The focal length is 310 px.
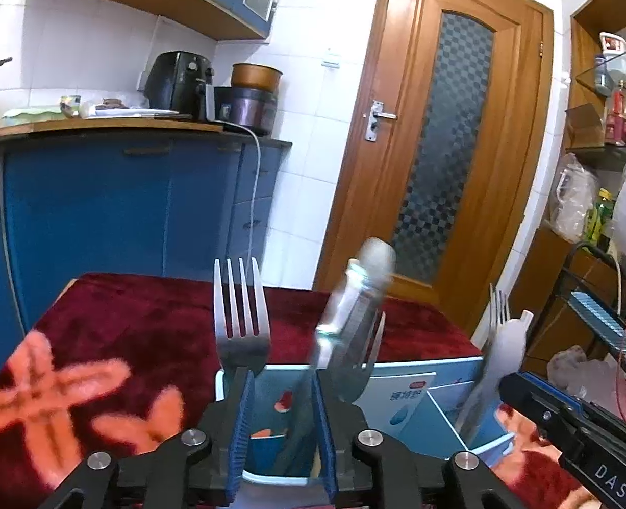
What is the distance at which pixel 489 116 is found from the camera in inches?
44.03

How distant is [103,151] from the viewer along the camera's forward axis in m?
0.515

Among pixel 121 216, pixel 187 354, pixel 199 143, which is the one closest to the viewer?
pixel 187 354

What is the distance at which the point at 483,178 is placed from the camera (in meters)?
1.202

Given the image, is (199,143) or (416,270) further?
(416,270)

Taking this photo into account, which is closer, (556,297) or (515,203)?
(556,297)

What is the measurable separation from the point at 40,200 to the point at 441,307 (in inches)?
59.60

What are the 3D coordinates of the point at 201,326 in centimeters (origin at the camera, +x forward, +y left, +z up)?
(30.5, 11.5, -7.3)

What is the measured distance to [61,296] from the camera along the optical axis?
0.277 metres

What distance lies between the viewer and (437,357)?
357 millimetres

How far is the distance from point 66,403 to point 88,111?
94.3 centimetres

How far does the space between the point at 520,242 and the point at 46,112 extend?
6.022ft

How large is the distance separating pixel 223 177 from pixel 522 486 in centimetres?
107.5

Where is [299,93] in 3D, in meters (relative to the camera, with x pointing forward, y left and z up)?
(1.348, 0.049, 0.763)

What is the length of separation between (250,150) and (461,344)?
3.226 ft

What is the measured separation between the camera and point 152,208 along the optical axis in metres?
0.728

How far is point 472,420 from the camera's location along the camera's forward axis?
16.9cm

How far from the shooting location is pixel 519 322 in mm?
161

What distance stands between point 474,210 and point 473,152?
0.818ft

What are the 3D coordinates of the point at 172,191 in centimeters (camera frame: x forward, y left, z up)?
(78.4, 37.4, 17.9)

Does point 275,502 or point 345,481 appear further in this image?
point 275,502

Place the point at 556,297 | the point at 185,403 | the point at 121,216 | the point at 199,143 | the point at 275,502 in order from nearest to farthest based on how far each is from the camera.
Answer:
1. the point at 275,502
2. the point at 185,403
3. the point at 556,297
4. the point at 121,216
5. the point at 199,143

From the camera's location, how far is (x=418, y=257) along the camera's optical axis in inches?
53.61
